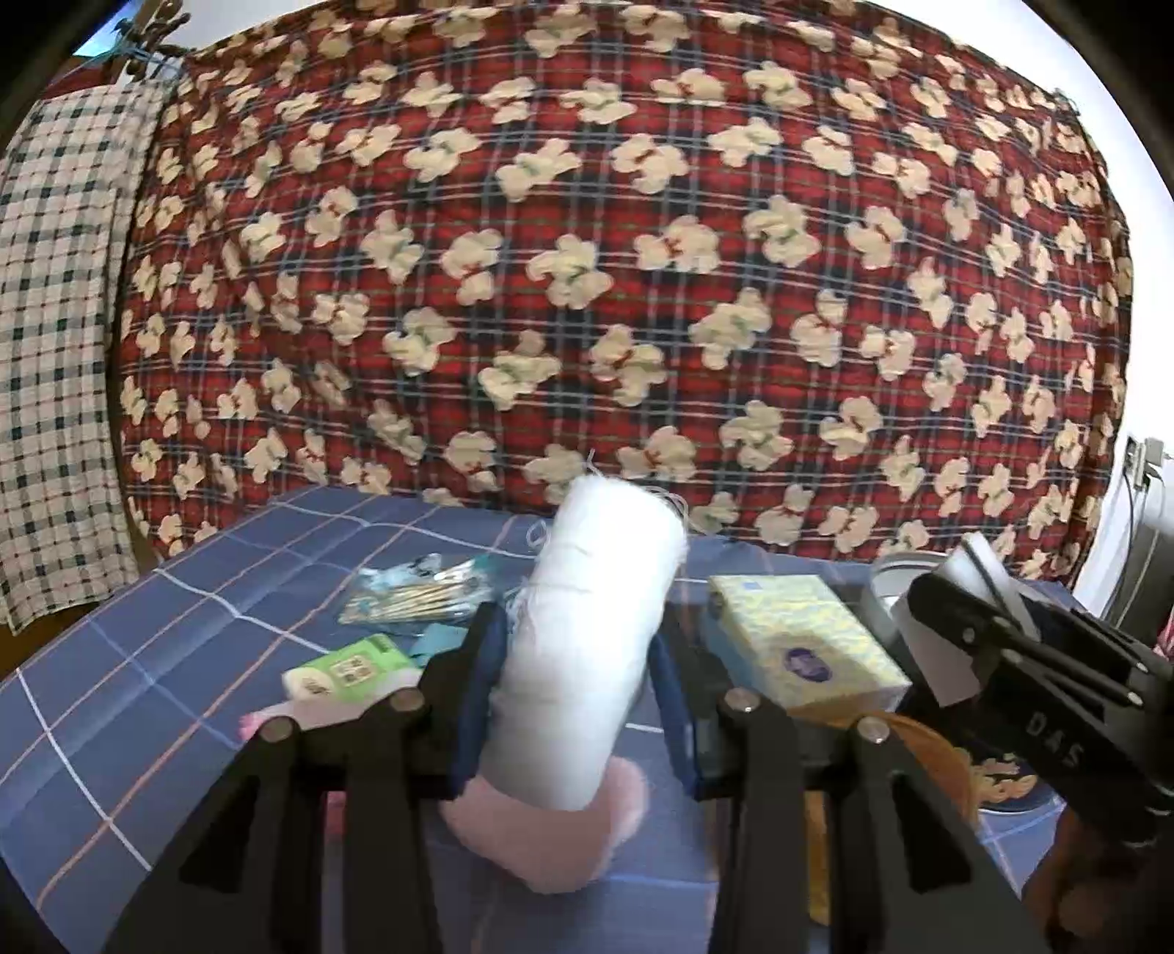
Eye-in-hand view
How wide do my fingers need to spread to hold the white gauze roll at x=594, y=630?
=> ~3.1 cm
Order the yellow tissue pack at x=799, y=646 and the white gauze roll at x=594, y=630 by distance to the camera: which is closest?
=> the white gauze roll
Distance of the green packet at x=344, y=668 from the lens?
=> ~20.2 cm
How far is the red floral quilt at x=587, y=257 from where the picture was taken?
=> ~36.7 cm
